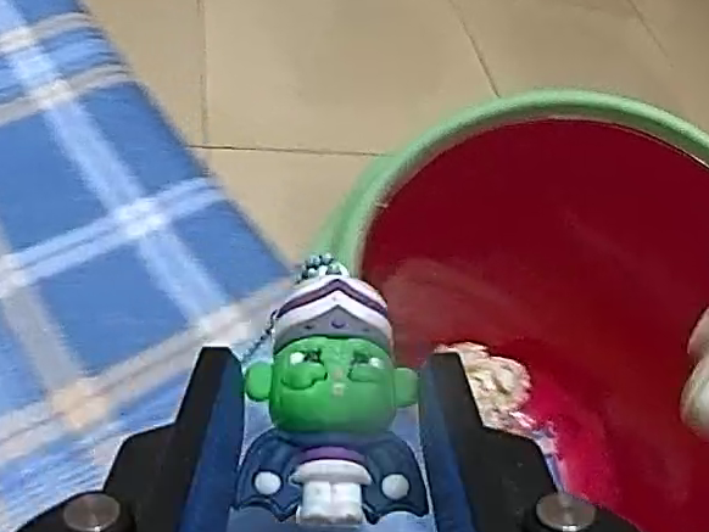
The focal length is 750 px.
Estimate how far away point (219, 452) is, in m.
0.10
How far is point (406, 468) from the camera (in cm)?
11.4
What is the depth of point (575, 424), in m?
0.49
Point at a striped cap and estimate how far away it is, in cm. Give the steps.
Position in the image: (331, 306)
Opposite edges: (275, 311), (386, 310)
Size in the image = sqrt((386 - 275)^2 + (311 - 310)^2) = 111 px
True size ≈ 1.9 cm
Distance from the camera = focal length * true size / size in the image = 750 * 1.9 / 111 = 12.8 cm
